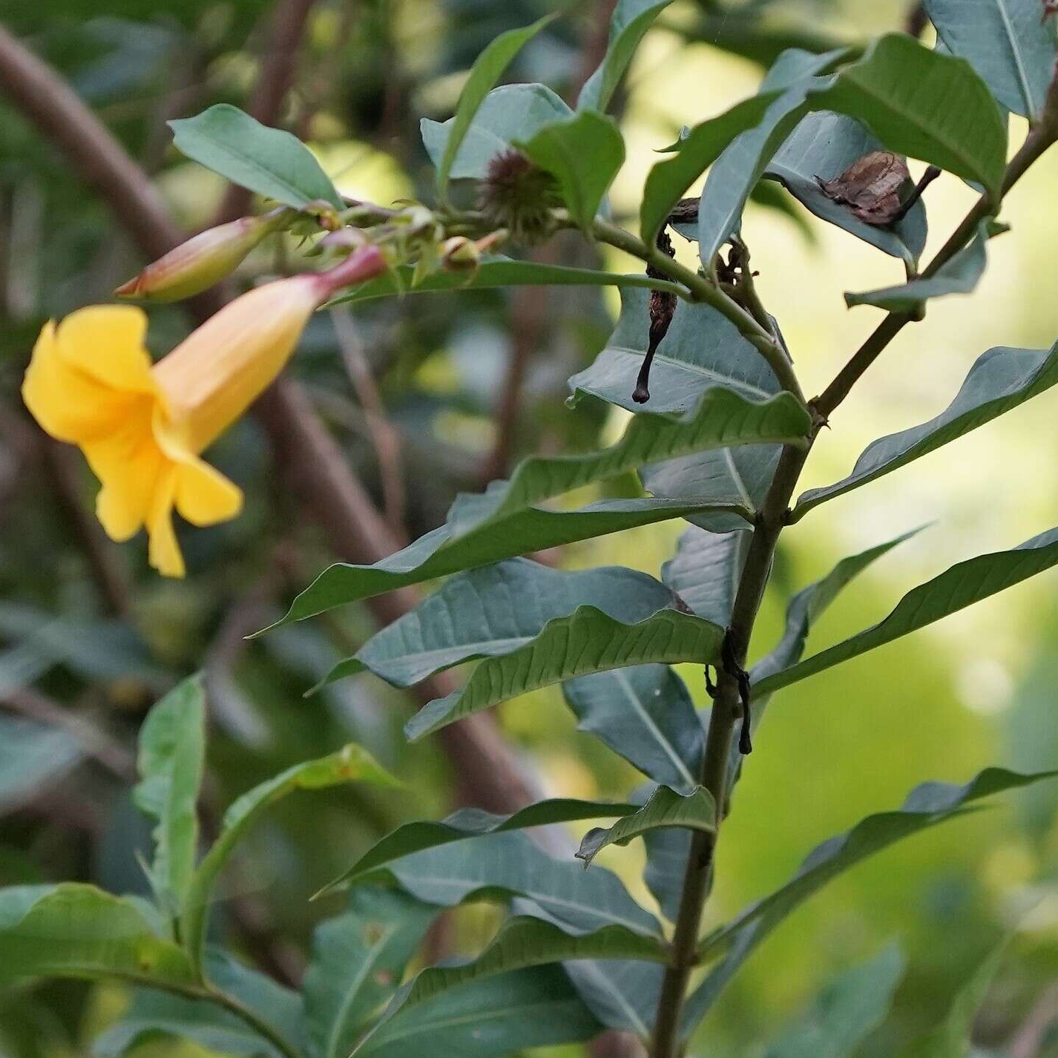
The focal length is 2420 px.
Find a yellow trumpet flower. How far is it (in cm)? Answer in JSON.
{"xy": [163, 403], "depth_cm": 46.4}
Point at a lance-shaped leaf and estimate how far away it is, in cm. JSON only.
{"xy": [1029, 376], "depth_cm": 46.0}
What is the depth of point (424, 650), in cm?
50.1
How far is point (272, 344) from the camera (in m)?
0.468
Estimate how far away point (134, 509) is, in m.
0.480
